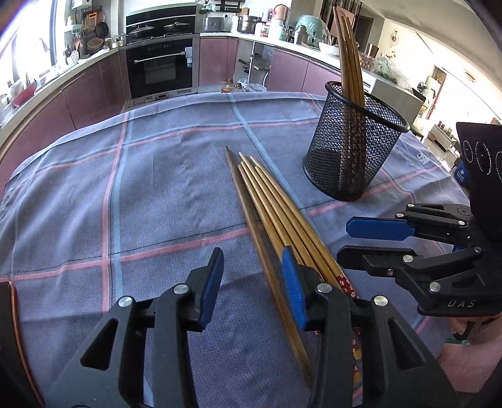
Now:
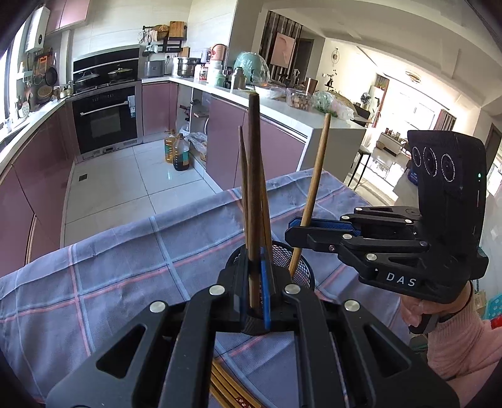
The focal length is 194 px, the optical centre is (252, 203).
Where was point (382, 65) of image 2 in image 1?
[440, 57]
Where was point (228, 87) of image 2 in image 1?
[291, 41]
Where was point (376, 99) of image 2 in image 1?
[432, 91]
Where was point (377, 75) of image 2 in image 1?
[435, 67]
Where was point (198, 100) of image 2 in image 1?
[258, 54]
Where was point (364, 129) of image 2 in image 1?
[421, 104]
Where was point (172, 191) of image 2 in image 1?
hidden
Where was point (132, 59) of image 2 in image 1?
[189, 15]
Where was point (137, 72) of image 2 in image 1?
[194, 27]
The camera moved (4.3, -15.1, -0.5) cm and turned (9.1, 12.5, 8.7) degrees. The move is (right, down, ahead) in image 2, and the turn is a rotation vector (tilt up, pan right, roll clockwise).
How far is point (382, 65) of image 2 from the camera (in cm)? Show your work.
In image 1: (440, 57)
Lens distortion: too large to triangulate
Depth by eye ≈ 341.4 cm
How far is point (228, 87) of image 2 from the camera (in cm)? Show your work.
In image 1: (291, 41)
Lens distortion: too large to triangulate
Depth by eye ≈ 115.1 cm
